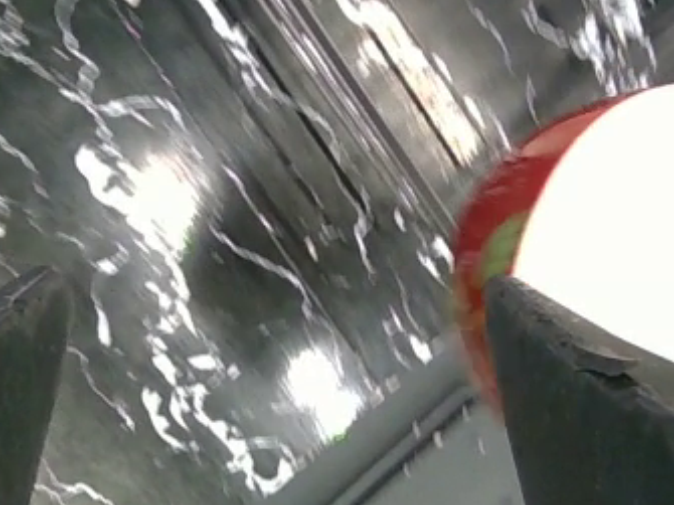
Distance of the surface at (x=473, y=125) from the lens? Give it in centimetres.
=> The camera sees the surface at (x=473, y=125) at a depth of 46.1 cm.
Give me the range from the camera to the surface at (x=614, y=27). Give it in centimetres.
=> Relative to the camera, the surface at (x=614, y=27) sits at a depth of 49.2 cm.
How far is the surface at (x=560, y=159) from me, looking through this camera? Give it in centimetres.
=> The surface at (x=560, y=159) sits 19.2 cm from the camera.
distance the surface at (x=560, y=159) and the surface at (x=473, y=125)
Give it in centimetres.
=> The distance from the surface at (x=560, y=159) to the surface at (x=473, y=125) is 27.6 cm.
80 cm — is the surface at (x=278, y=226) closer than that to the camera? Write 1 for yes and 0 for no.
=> 1
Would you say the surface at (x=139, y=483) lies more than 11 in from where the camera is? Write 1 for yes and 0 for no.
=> 1
